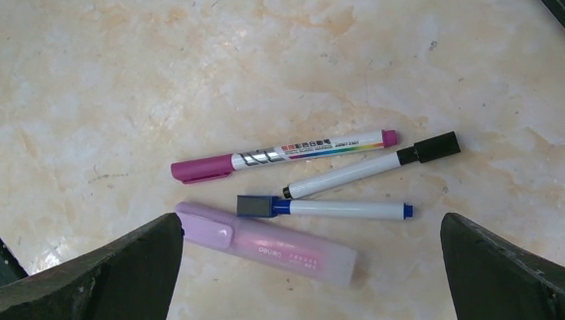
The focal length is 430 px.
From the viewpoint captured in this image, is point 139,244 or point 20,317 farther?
point 139,244

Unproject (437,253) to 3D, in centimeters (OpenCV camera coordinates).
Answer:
(8.9, 5.3, 23.7)

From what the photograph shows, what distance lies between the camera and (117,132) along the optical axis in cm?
30.5

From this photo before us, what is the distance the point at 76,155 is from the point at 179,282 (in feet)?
0.383

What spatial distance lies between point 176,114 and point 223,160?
0.050 metres

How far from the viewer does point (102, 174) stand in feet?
1.010

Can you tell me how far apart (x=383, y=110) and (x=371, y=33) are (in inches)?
1.86

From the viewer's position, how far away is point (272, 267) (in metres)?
0.267

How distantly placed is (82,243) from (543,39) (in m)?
0.320

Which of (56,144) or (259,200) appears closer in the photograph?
(259,200)

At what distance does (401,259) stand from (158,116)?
18.2 cm

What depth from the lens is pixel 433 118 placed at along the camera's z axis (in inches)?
9.48

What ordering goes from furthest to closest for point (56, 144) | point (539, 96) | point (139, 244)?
point (56, 144) > point (539, 96) > point (139, 244)

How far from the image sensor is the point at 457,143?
22.6 cm

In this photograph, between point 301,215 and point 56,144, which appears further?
point 56,144

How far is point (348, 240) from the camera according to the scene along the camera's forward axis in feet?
0.832

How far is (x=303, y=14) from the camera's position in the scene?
26.7cm

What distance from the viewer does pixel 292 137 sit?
0.876 ft

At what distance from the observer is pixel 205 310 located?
0.280 m

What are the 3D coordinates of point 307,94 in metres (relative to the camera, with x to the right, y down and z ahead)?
(0.016, -0.040, 0.265)

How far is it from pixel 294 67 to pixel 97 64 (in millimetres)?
144

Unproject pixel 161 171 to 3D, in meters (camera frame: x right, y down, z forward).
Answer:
(-0.079, 0.008, 0.294)

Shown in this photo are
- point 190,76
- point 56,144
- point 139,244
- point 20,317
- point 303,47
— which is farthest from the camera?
point 56,144
